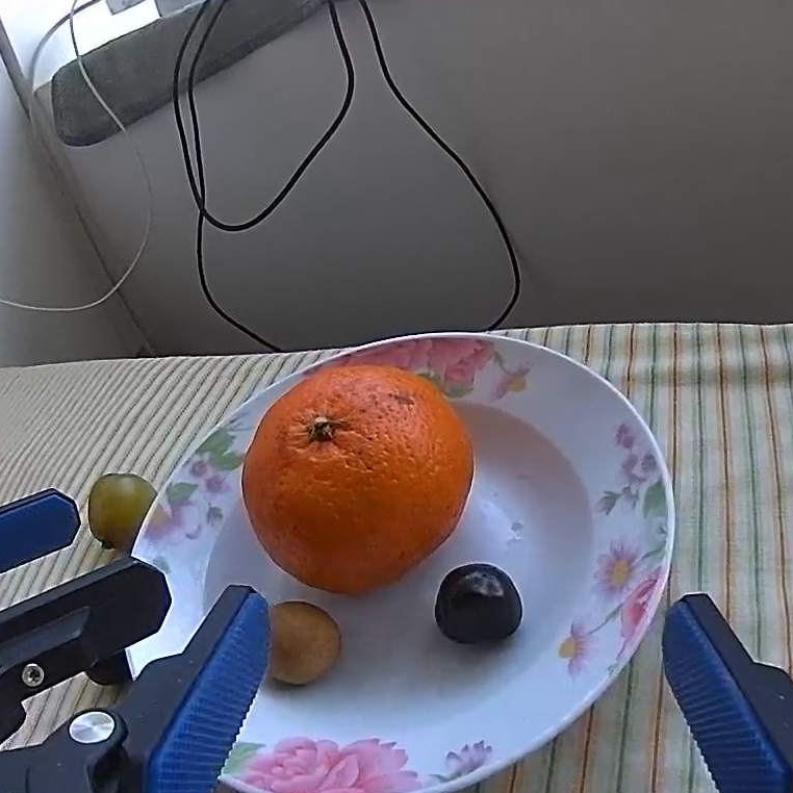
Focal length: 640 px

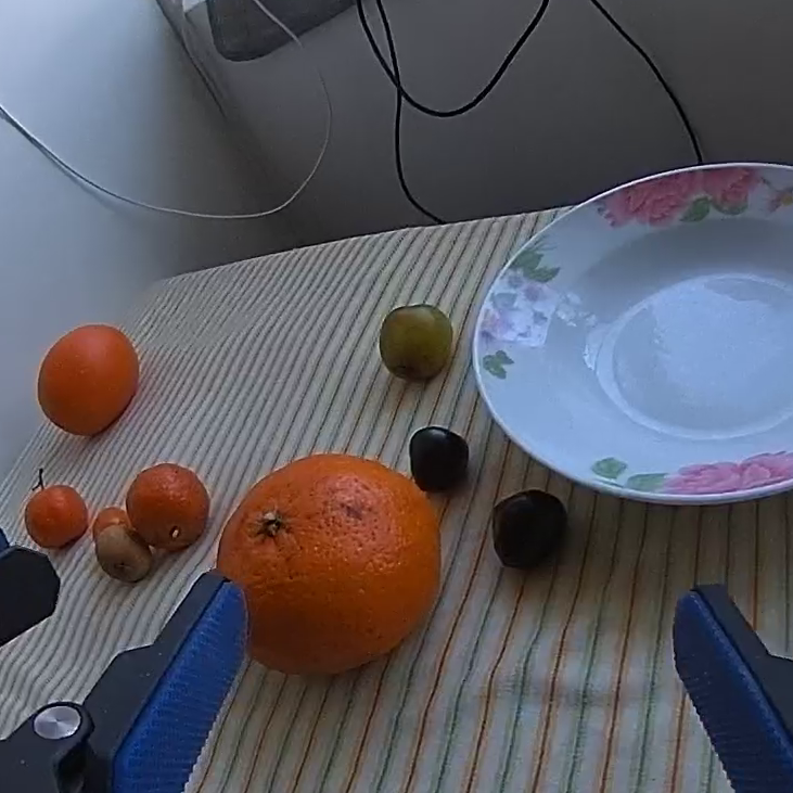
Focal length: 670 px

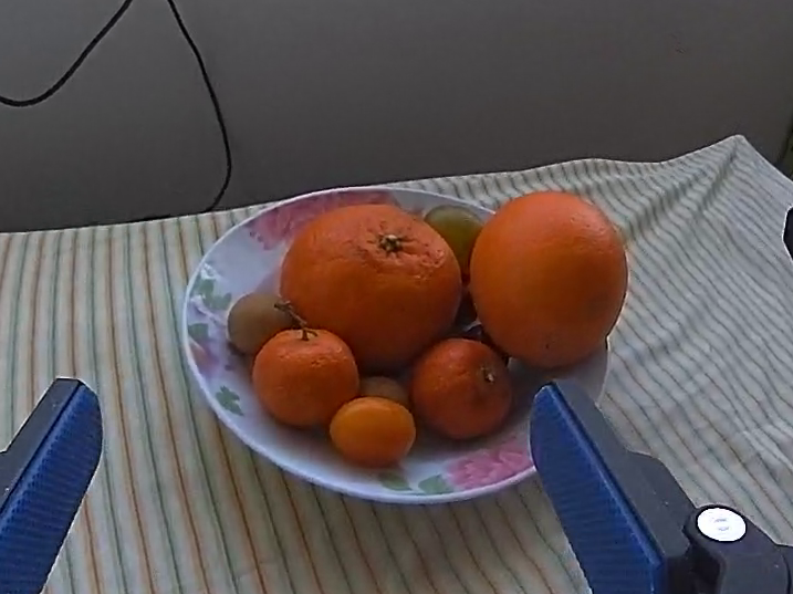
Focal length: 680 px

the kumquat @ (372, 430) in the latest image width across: 2.7 cm
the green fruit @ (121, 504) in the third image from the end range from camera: 23.8 cm
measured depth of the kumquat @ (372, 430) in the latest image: 21.8 cm
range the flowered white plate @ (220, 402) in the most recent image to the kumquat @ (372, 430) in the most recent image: 5.4 cm
